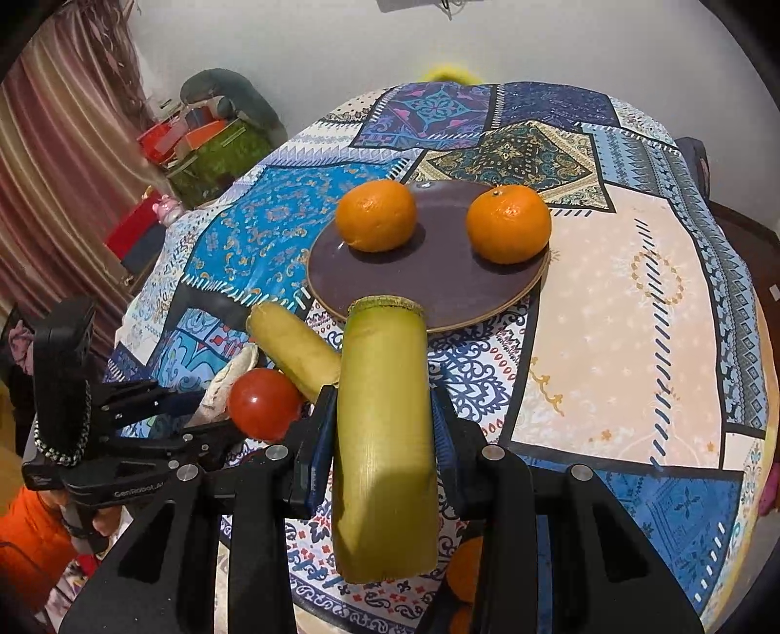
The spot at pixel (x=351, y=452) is 78 millimetres above the work surface.
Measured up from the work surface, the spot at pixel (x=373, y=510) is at 78 millimetres.
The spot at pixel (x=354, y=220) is 40 millimetres above the work surface.
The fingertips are 48 millimetres off the work surface.
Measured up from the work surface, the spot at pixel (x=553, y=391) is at 0 millimetres.
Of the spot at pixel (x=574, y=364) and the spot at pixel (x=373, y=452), the spot at pixel (x=373, y=452) is higher.
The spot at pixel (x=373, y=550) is 77 millimetres above the work surface.
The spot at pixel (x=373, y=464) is 79 millimetres above the work surface.
